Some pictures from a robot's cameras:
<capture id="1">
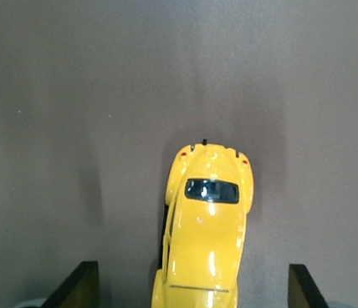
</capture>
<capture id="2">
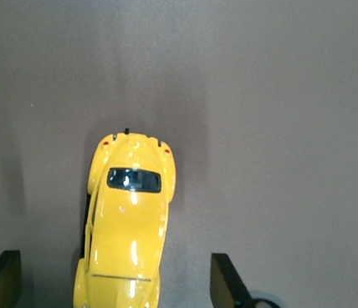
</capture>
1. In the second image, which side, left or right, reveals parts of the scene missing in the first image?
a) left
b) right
b)
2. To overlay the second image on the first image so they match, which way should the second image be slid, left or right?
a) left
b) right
b)
